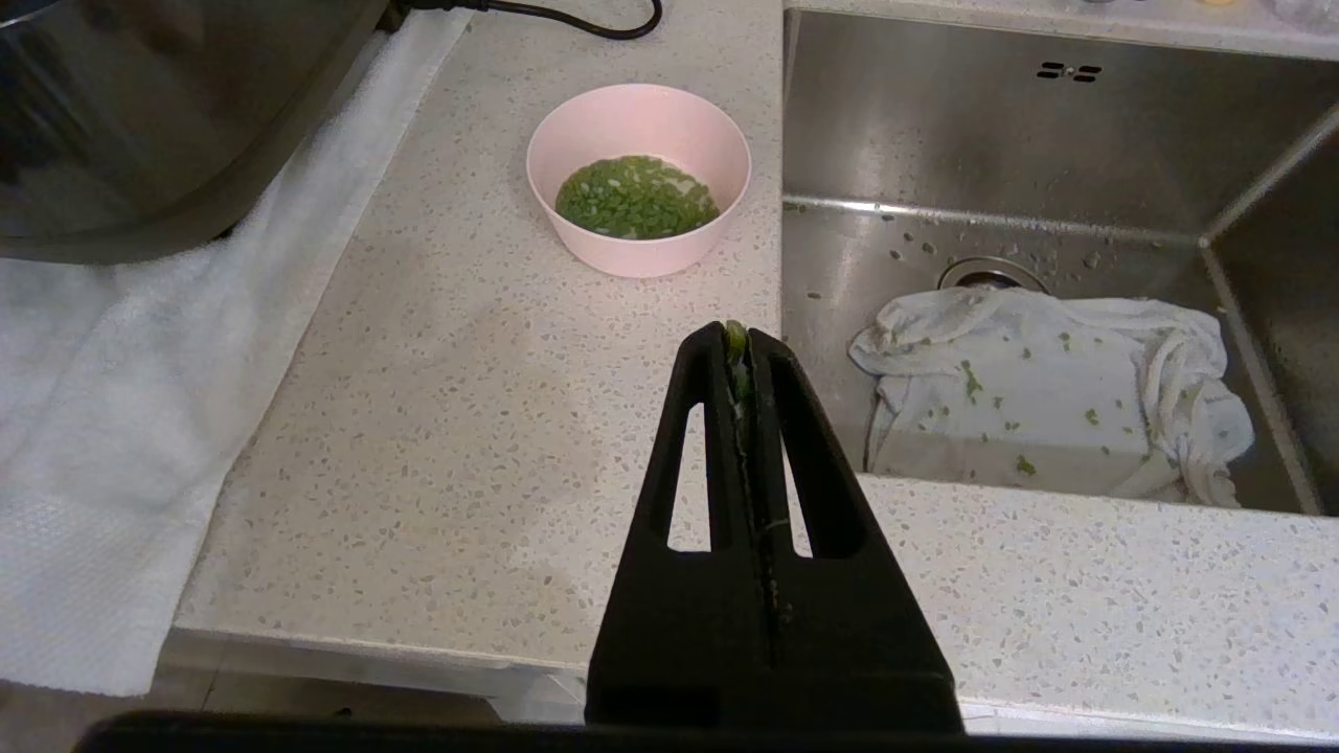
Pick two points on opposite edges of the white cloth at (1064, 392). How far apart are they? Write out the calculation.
Real size ≈ 30.3 cm
Opposite edges: (873, 375), (1245, 408)
Size in the image = √((1245 - 873)² + (408 - 375)²) = 373 px
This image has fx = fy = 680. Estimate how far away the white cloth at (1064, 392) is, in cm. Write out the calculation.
Depth = focal length × real size / size in the image = 680 × 30.3 / 373 = 55.2 cm
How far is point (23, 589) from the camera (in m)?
0.28
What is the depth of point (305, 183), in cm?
37.9
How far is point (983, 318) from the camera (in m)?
0.57
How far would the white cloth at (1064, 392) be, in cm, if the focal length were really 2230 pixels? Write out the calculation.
Depth = focal length × real size / size in the image = 2230 × 30.3 / 373 = 181.2 cm
